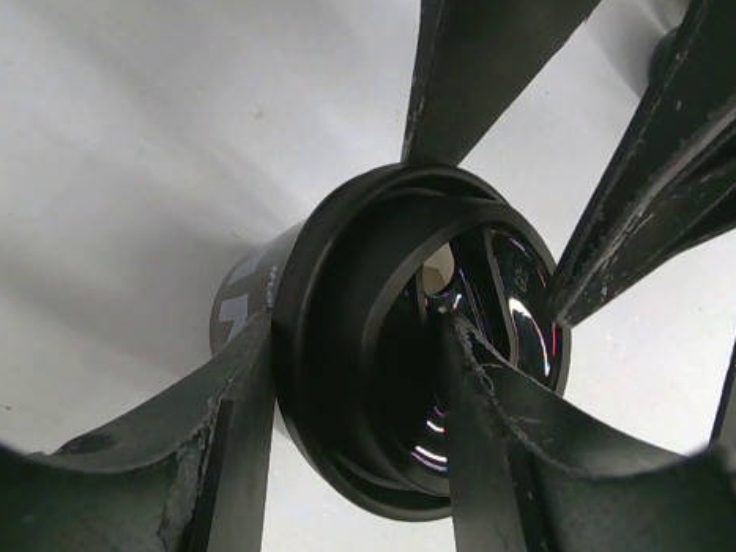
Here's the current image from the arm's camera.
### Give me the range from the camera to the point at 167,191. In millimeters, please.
Estimated at 226 millimeters.

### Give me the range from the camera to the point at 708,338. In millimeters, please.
Estimated at 388 millimeters.

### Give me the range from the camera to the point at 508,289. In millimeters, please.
Estimated at 164 millimeters.

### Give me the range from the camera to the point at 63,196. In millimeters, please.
Estimated at 208 millimeters.

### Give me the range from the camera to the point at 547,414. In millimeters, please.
Estimated at 87 millimeters.

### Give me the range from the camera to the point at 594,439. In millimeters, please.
Estimated at 76 millimeters.

